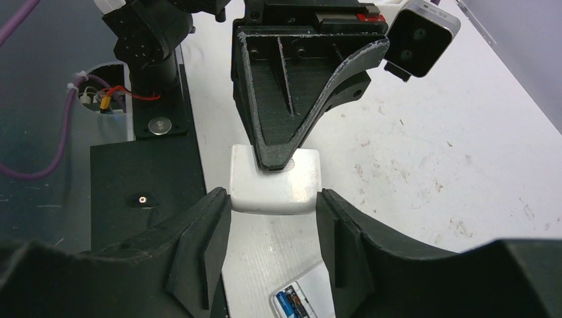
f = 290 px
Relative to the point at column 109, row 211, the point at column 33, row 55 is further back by 0.081 m.
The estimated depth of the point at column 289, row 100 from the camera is 0.164 m.
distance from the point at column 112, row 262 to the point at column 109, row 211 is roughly 0.342 m
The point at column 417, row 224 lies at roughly 0.412 m from the camera.
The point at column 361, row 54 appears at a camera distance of 0.181 m.
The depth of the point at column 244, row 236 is 0.356 m.
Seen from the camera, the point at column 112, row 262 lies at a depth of 0.046 m.
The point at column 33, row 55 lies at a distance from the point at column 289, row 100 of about 0.462 m.
